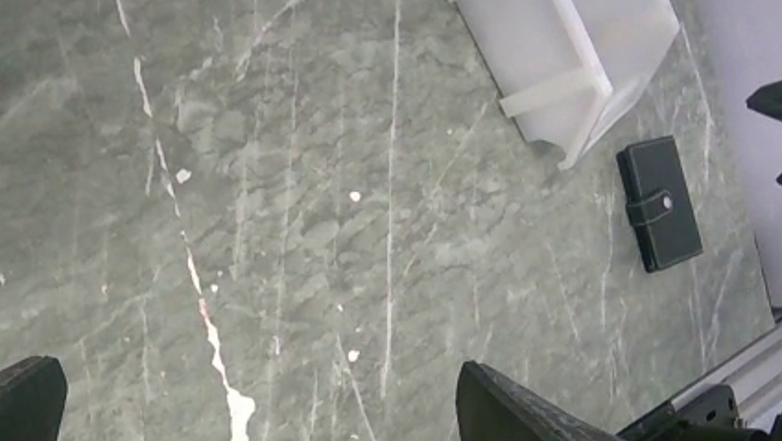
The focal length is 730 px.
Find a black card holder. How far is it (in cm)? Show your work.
Position in the image: (663, 216)
Endpoints: (642, 142), (674, 263)
Span in the image = sqrt((674 - 642)**2 + (263 - 142)**2) = 125 px
Actual span ~ 10.3 cm
Distance from the camera = focal length * actual span / span in the image = 730 * 10.3 / 125 = 60.2 cm
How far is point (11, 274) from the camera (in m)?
0.323
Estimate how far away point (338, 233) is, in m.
0.425
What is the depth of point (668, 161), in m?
0.605
